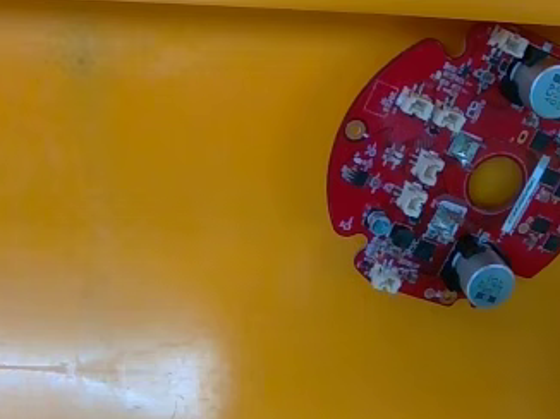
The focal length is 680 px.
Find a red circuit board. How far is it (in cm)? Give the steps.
Pixel: (371, 160)
Opposite edges: (411, 294), (525, 31)
Span in pixels = sqrt((525 - 411)^2 + (294 - 31)^2) = 287 px
True span ≈ 9.0 cm
Depth = focal length * true span / span in pixels = 680 * 9.0 / 287 = 21.3 cm
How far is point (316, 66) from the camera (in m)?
0.205
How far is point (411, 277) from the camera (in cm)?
21.8
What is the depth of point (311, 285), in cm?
23.1
